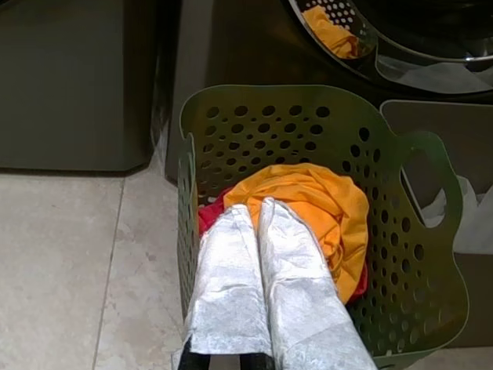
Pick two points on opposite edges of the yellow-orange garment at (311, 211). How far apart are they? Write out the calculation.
Physical span ≈ 19.4 cm
Opposite edges: (261, 171), (364, 254)
Span in the image = √((364 − 261)² + (254 − 171)²) = 132 px
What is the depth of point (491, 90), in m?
0.71
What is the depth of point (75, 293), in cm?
79.4
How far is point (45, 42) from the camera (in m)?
0.71
